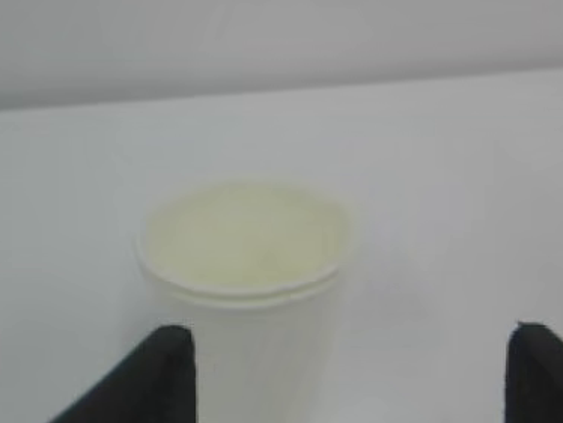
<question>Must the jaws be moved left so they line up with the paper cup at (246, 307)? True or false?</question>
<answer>true</answer>
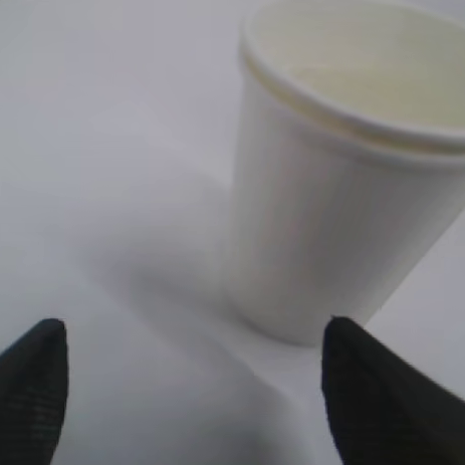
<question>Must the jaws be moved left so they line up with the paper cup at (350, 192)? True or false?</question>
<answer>false</answer>
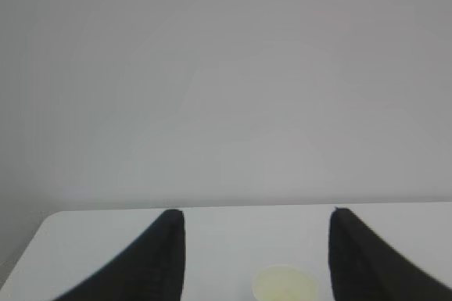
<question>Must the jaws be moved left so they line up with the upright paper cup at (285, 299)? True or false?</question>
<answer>false</answer>
